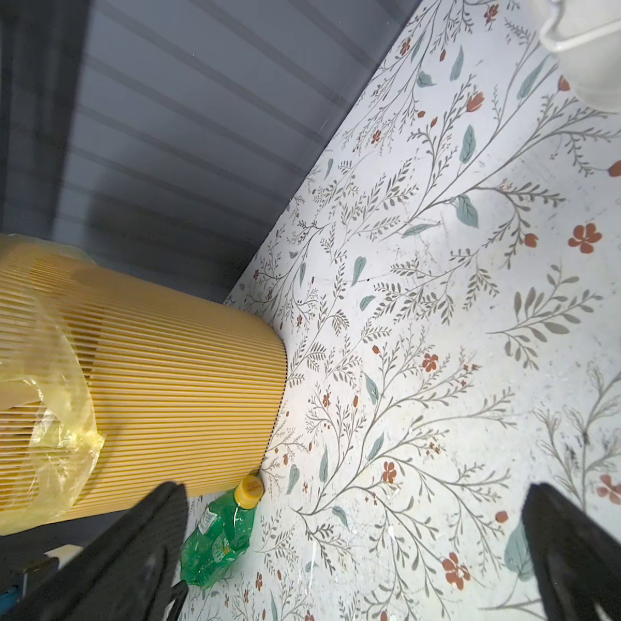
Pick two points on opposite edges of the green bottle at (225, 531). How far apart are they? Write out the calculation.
Real size ≈ 7.0 cm
Edge pixels: (201, 516), (248, 546)
Size in the image = √((248 − 201)² + (546 − 516)²) = 56 px
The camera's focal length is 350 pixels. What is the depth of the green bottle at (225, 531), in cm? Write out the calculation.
Depth = focal length × real size / size in the image = 350 × 7.0 / 56 = 43.8 cm
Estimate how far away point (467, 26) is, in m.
0.311
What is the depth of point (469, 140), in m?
0.284
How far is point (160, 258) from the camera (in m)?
0.604
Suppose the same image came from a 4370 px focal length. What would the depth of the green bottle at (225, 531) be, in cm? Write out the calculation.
Depth = focal length × real size / size in the image = 4370 × 7.0 / 56 = 546.2 cm
